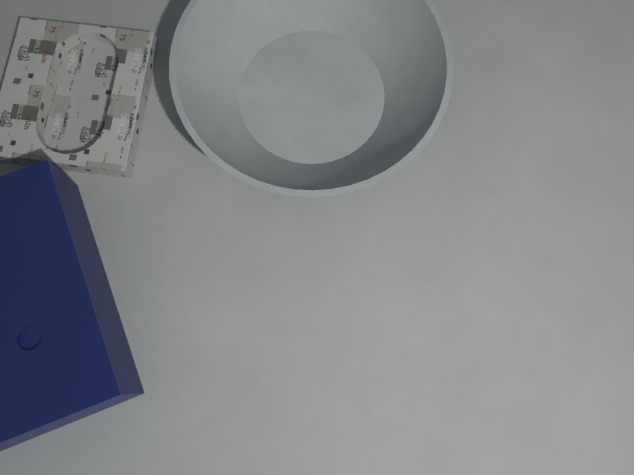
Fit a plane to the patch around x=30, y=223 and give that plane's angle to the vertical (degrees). roughly 90 deg
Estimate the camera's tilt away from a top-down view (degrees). roughly 14 deg
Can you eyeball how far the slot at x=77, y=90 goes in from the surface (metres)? roughly 0.014 metres
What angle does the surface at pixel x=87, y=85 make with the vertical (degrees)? roughly 90 deg
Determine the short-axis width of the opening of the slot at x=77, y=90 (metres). roughly 0.053 metres
